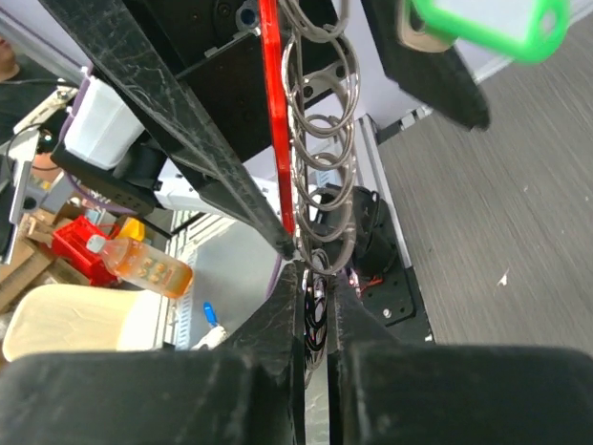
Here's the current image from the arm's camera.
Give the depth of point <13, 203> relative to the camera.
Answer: 0.538 m
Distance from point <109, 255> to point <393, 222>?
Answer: 0.524 m
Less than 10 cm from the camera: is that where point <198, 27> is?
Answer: no
